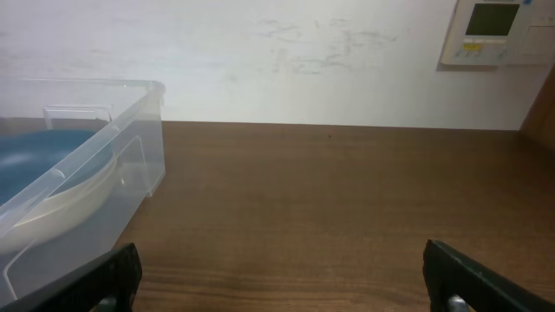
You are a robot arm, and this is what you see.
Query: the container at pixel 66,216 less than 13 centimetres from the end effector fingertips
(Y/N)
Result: N.
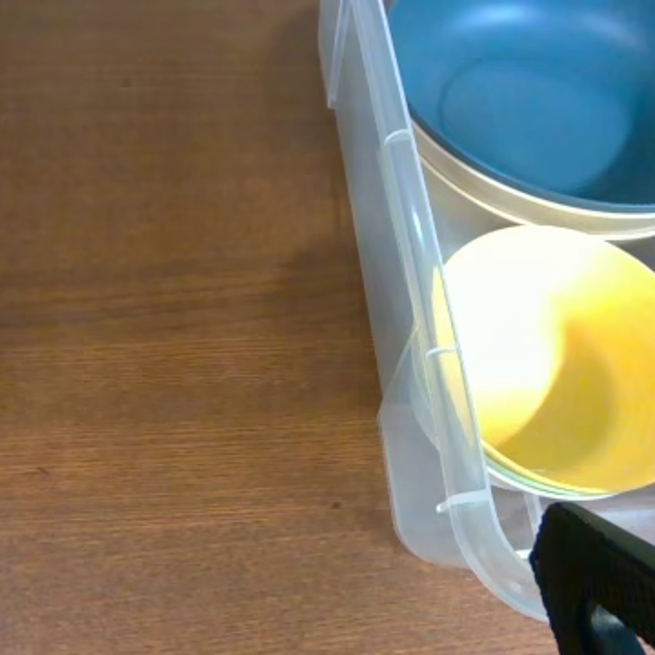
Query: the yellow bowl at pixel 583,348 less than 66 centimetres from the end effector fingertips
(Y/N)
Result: Y.
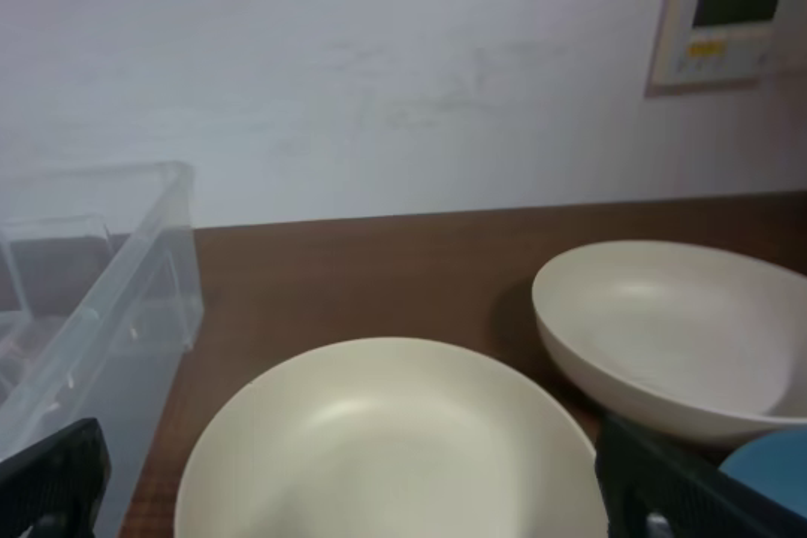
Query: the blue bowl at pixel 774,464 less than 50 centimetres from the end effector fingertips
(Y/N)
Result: Y.
